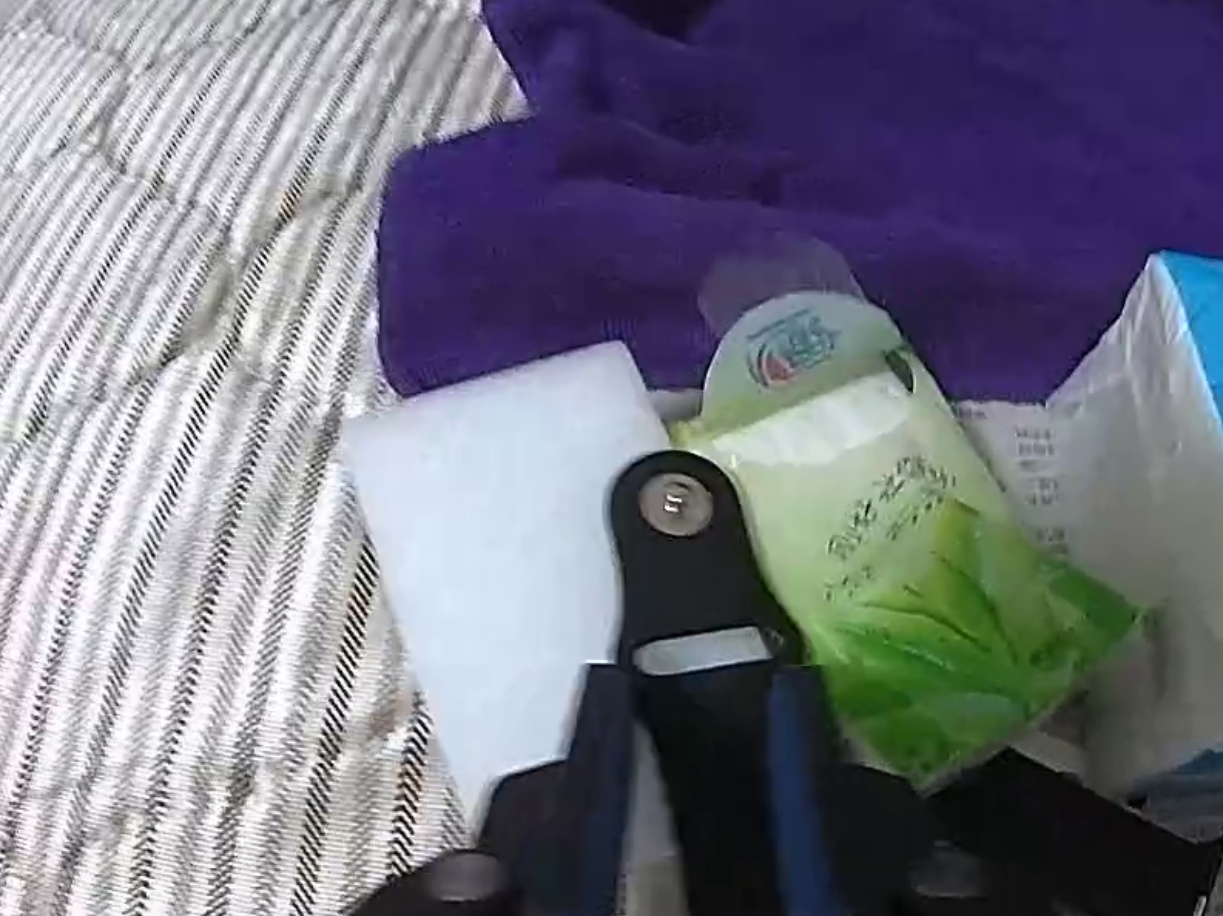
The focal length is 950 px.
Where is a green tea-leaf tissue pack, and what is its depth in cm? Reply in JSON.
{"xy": [913, 572], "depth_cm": 14.3}
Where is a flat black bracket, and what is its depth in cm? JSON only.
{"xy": [691, 572], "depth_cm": 13.8}
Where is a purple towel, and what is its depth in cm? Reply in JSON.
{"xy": [946, 105], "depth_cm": 24.8}
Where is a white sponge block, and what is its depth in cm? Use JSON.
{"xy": [485, 525], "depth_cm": 14.3}
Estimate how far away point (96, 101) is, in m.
0.246
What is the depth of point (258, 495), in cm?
17.8
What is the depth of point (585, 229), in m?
0.168
